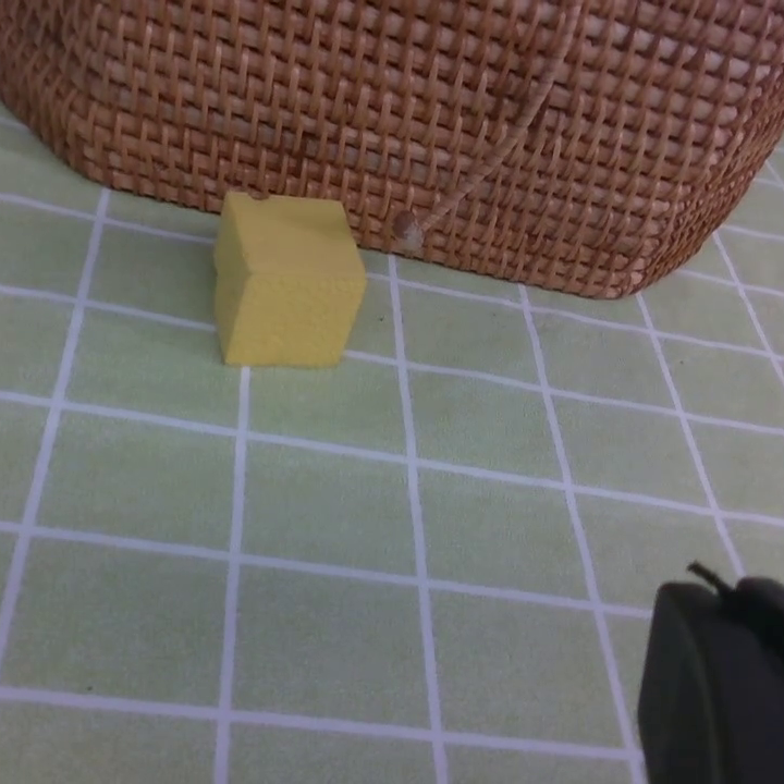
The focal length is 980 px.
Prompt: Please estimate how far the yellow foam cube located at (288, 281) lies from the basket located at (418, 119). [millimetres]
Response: 72 millimetres

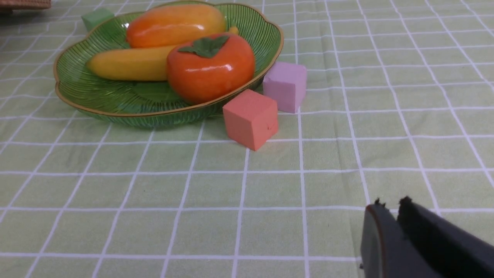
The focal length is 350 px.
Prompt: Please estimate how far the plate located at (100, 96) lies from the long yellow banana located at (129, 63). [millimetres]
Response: 49 millimetres

